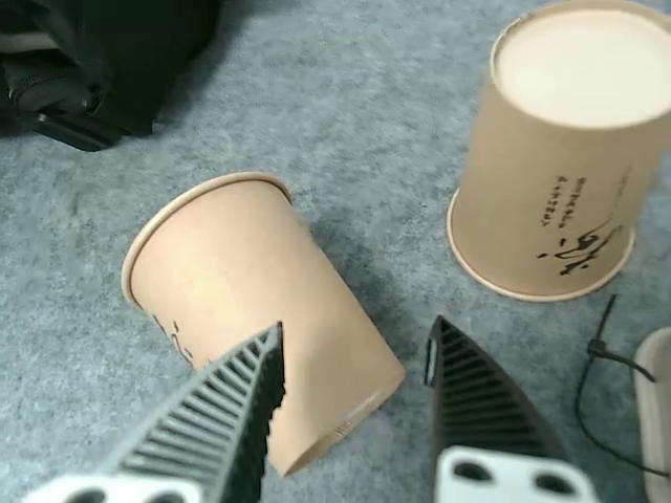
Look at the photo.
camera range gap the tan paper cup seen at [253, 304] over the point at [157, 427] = 0.06 m.
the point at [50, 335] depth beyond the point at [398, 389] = 0.05 m.
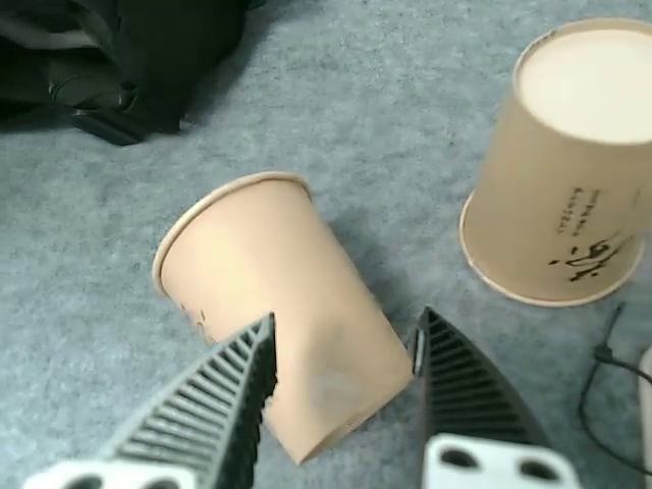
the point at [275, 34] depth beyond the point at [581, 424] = 0.16 m.
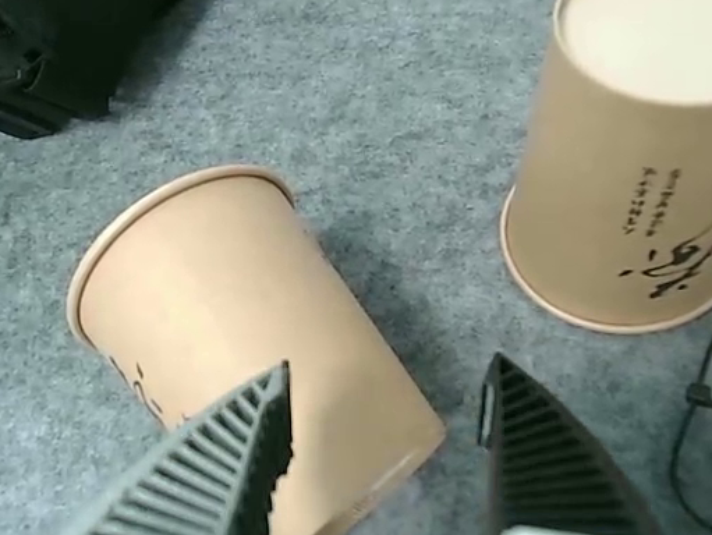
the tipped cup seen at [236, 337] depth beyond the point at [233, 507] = 0.07 m.
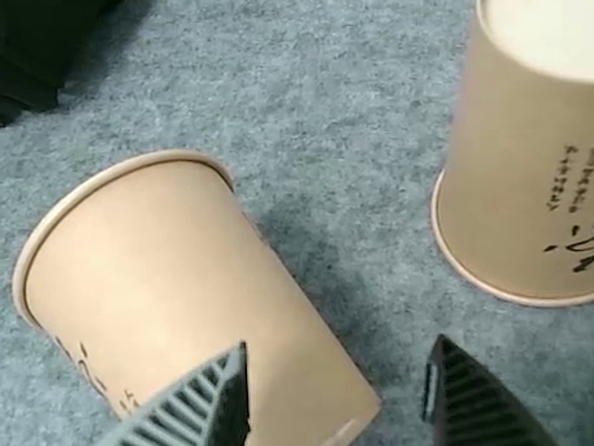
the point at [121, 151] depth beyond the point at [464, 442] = 0.18 m.
